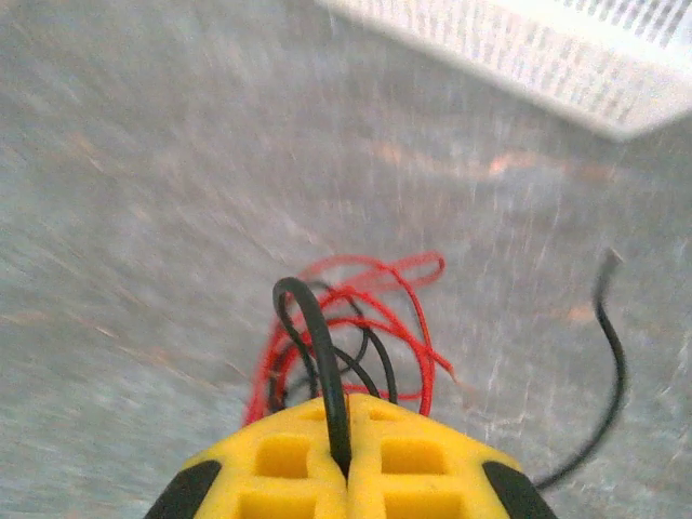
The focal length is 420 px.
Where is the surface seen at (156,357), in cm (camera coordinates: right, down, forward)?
(-12.6, 6.6, 27.3)

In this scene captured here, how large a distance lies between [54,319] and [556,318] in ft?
1.087

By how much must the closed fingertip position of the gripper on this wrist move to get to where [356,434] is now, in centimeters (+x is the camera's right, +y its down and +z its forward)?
(0.1, -0.5, -2.1)

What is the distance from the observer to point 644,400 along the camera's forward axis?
0.809 feet

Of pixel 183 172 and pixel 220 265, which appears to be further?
pixel 183 172

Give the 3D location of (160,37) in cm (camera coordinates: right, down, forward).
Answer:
(-15.9, -18.3, 35.0)

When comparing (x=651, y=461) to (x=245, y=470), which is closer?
(x=245, y=470)

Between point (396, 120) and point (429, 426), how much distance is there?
271mm

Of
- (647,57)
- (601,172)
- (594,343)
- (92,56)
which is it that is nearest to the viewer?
(647,57)

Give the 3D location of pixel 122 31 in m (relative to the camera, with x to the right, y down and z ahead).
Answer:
(-0.193, -0.190, 0.355)

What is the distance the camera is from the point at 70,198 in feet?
1.023

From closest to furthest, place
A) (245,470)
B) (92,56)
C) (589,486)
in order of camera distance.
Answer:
(245,470), (589,486), (92,56)

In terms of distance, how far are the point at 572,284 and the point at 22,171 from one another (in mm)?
406

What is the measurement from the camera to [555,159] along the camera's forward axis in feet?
0.964

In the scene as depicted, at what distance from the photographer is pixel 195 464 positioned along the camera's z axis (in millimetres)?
63

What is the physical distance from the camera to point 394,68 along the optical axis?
1.066ft

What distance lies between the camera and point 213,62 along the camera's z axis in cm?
33.9

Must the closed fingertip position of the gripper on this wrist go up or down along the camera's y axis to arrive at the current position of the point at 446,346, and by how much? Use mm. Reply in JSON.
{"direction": "down", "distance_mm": 21}

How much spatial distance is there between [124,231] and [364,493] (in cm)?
29.8

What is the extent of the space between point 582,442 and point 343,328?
155 mm

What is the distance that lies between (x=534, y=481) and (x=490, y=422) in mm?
39

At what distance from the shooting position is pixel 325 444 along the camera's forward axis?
69 millimetres

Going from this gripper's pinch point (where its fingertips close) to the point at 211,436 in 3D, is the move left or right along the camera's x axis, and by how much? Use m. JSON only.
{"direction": "left", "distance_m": 0.085}

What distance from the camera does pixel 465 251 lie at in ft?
0.917

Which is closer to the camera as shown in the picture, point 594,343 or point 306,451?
point 306,451

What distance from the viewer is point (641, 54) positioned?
0.194 m

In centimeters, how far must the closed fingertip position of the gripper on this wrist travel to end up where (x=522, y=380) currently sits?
19.6
